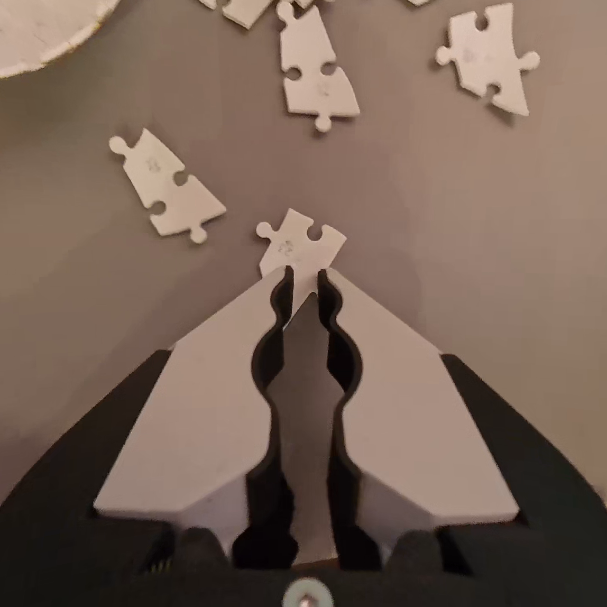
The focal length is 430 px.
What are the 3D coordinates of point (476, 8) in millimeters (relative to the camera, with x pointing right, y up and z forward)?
(64, 108, 160)

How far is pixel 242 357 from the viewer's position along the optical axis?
0.303ft

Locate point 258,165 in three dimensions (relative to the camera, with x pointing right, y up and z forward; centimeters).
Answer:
(-1.7, 5.0, 15.8)

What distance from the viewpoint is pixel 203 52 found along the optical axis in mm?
159

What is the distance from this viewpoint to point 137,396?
0.08 meters

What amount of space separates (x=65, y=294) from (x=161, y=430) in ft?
0.34

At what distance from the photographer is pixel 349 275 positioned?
157 millimetres

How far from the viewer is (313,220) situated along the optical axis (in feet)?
0.52

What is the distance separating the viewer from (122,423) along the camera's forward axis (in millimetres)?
77

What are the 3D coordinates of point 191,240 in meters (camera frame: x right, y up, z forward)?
(-0.041, 0.023, 0.157)

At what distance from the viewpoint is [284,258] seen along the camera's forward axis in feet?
0.52

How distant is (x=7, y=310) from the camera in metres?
0.16

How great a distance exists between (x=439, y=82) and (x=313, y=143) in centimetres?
5.1

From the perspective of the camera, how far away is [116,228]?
0.16 m
